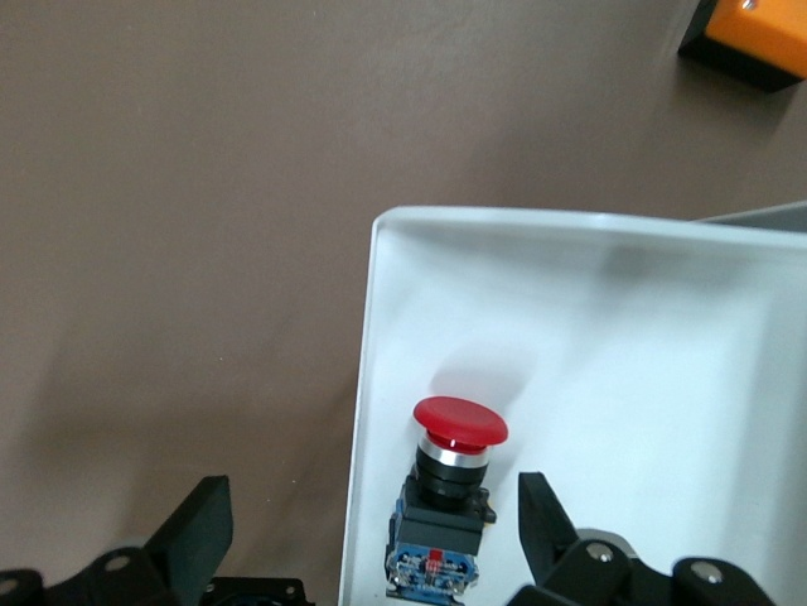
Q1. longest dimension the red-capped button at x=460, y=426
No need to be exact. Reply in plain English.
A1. Somewhere around 4 centimeters.

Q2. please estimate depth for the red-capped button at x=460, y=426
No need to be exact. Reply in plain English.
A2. 20 centimeters or so.

